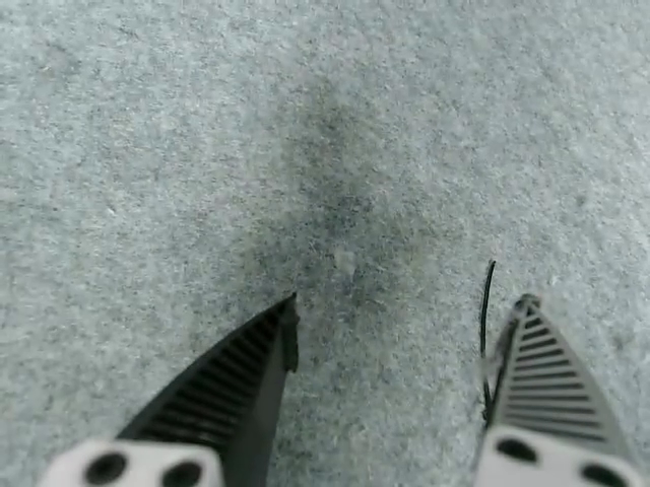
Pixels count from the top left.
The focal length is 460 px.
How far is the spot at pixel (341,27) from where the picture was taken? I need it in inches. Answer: I'd say 10.6 inches.
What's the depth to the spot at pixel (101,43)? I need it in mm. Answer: Somewhere near 219 millimetres.
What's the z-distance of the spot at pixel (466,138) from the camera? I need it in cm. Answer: 25.9 centimetres from the camera.
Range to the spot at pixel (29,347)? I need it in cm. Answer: 15.9 centimetres from the camera.
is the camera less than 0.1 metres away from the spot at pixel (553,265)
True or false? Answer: False.
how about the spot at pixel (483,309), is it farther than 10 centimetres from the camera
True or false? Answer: True.
